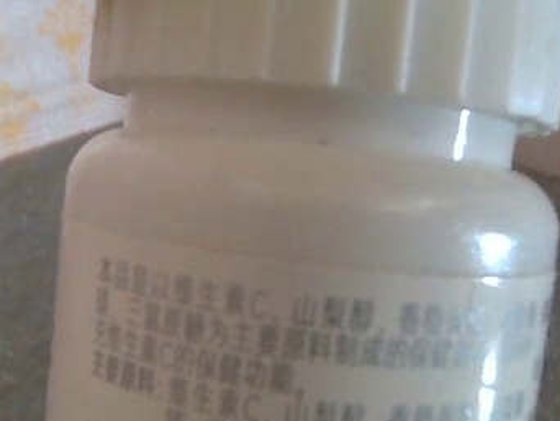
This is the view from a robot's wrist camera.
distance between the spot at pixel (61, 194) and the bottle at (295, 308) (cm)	46.5
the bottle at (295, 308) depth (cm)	4.8
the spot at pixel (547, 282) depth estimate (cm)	5.9
